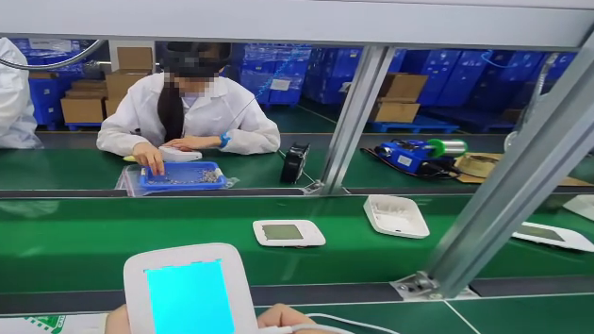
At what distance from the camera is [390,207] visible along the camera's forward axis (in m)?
0.824

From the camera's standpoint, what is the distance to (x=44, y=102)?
2.570 m

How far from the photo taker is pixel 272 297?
501 millimetres

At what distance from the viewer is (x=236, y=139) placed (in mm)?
970

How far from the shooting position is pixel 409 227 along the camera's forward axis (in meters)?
0.759

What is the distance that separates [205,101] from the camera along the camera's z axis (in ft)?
3.059

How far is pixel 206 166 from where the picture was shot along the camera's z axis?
844 mm

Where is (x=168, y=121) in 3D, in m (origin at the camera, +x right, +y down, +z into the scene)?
(-0.408, -0.200, 0.910)

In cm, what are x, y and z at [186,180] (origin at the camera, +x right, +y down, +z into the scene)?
(-28.3, 4.9, 75.2)

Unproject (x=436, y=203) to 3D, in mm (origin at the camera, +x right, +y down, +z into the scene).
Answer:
(421, 156, 1219)

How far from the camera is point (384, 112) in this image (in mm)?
4412

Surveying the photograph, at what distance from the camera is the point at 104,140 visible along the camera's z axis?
788 millimetres

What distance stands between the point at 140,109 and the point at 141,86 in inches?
3.73

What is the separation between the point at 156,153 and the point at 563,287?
81.4 cm
